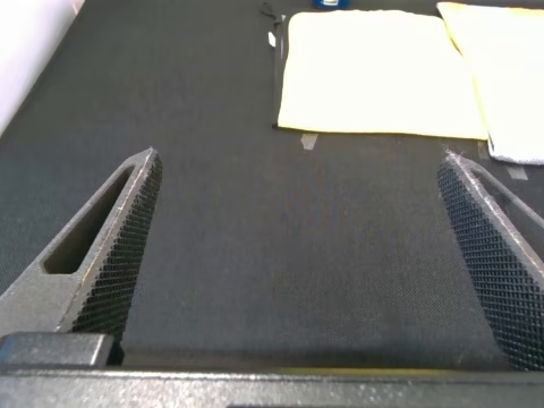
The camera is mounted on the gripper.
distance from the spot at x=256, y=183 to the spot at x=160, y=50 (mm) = 306
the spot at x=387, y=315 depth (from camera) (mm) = 304
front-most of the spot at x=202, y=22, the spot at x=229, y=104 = spot at x=229, y=104
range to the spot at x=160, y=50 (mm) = 549
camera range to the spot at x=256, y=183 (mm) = 390
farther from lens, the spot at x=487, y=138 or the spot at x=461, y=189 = spot at x=487, y=138
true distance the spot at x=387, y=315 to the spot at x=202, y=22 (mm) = 546
